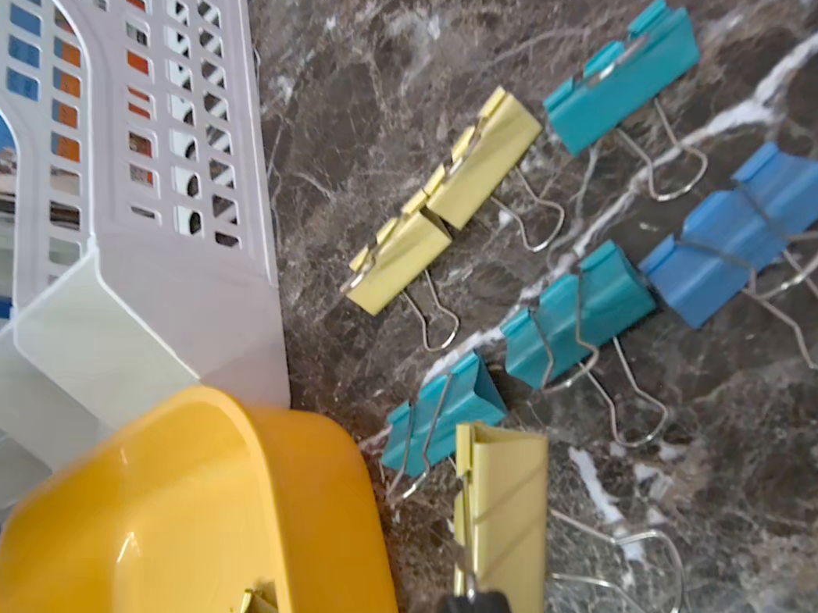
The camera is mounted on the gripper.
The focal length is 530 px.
Input: To push the yellow clip at column 497, row 141 toward the blue binder clip at column 622, row 80, which side of the yellow clip at column 497, row 141 does my hand go on, right or left, from the camera's view? Answer in JSON.
Output: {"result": "left"}
Input: Does nudging the yellow clip at column 497, row 141 on its left side, as the camera sees it, move it farther or closer, relative to the blue binder clip at column 622, row 80? Answer in JSON.
Output: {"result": "closer"}
